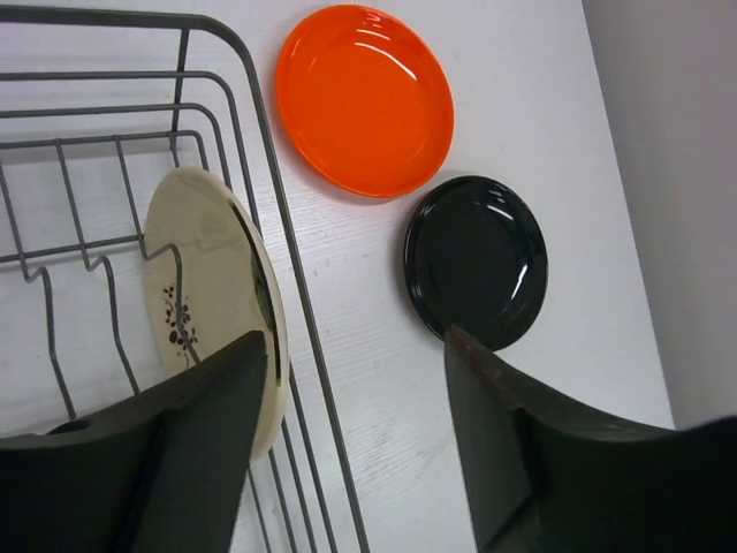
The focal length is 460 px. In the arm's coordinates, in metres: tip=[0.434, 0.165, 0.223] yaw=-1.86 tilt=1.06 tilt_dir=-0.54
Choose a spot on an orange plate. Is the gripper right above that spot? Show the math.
Orange plate: at (364, 100)
Spot straight below the gripper: (259, 342)
Error right in the picture: about 0.077 m
Error up in the picture: about 0.190 m
Picture right, in the arm's axes = (cos(yaw), sin(yaw)) = (cos(-1.86), sin(-1.86)) = (-0.285, -0.958)
Picture up, in the arm's axes = (-sin(yaw), cos(yaw)) = (0.958, -0.285)
Move = error right * picture right + error up * picture up = 0.077 * (-0.285, -0.958) + 0.190 * (0.958, -0.285) = (0.160, -0.128) m
Goal = tip + move = (0.434, 0.165) + (0.160, -0.128) = (0.594, 0.037) m
Distance to move = sqrt(0.160^2 + (-0.128)^2) = 0.205 m
Lined up (within 0.02 m)? 0.205 >= 0.02, so no
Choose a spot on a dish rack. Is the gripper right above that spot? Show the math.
Dish rack: at (35, 137)
Spot straight below the gripper: (259, 342)
Error right in the picture: about -0.138 m
Error up in the picture: about 0.123 m
Picture right, in the arm's axes = (cos(yaw), sin(yaw)) = (cos(-1.86), sin(-1.86)) = (-0.285, -0.958)
Picture up, in the arm's axes = (-sin(yaw), cos(yaw)) = (0.958, -0.285)
Move = error right * picture right + error up * picture up = -0.138 * (-0.285, -0.958) + 0.123 * (0.958, -0.285) = (0.157, 0.097) m
Goal = tip + move = (0.434, 0.165) + (0.157, 0.097) = (0.591, 0.262) m
Distance to move = sqrt(0.157^2 + 0.097^2) = 0.185 m
Lined up (within 0.02 m)? 0.185 >= 0.02, so no
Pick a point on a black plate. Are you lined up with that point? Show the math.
Black plate: at (475, 244)
Spot straight below the gripper: (259, 342)
Error right in the picture: about 0.183 m
Error up in the picture: about 0.082 m
Picture right, in the arm's axes = (cos(yaw), sin(yaw)) = (cos(-1.86), sin(-1.86)) = (-0.285, -0.958)
Picture up, in the arm's axes = (-sin(yaw), cos(yaw)) = (0.958, -0.285)
Move = error right * picture right + error up * picture up = 0.183 * (-0.285, -0.958) + 0.082 * (0.958, -0.285) = (0.026, -0.199) m
Goal = tip + move = (0.434, 0.165) + (0.026, -0.199) = (0.460, -0.034) m
Distance to move = sqrt(0.026^2 + (-0.199)^2) = 0.201 m
Lined up (within 0.02 m)? 0.201 >= 0.02, so no
